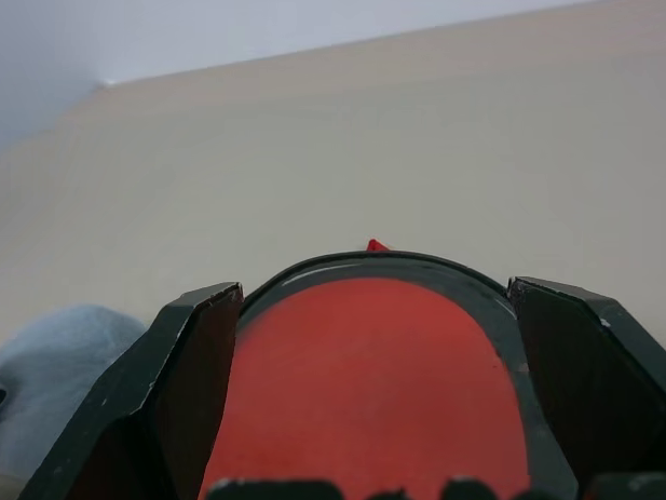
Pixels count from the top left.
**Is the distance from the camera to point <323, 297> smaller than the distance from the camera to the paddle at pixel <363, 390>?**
no

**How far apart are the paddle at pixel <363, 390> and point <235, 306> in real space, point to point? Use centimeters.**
8.5 cm

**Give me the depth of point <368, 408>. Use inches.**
6.3 in

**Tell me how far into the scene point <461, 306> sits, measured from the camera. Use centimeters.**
17.7 cm

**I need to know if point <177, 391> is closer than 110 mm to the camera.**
yes

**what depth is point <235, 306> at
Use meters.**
0.098 m

